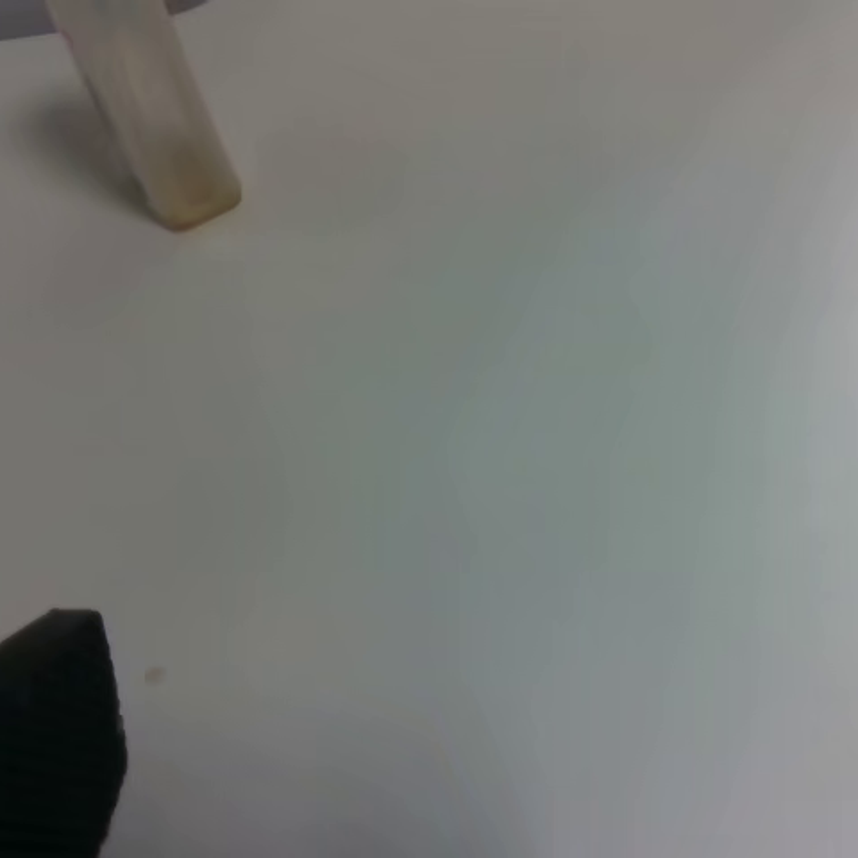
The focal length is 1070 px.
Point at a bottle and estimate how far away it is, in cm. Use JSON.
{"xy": [149, 117], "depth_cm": 46.4}
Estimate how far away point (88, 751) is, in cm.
9.9
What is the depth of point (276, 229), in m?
0.51
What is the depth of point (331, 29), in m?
0.61
